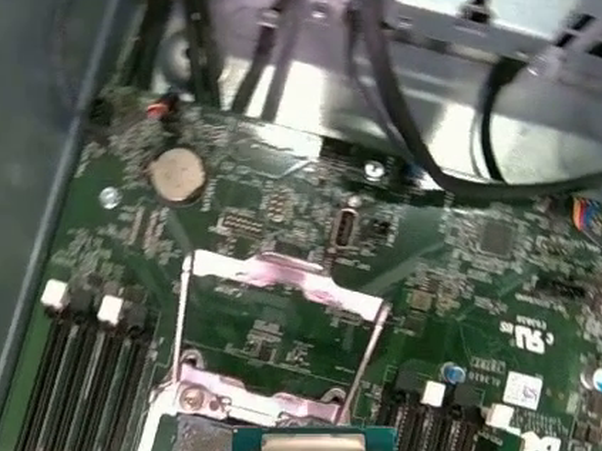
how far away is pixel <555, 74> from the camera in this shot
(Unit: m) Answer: 0.243 m
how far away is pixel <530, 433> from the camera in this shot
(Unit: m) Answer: 0.205 m
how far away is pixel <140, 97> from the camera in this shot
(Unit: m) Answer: 0.222 m
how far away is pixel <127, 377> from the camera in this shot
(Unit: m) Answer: 0.199 m
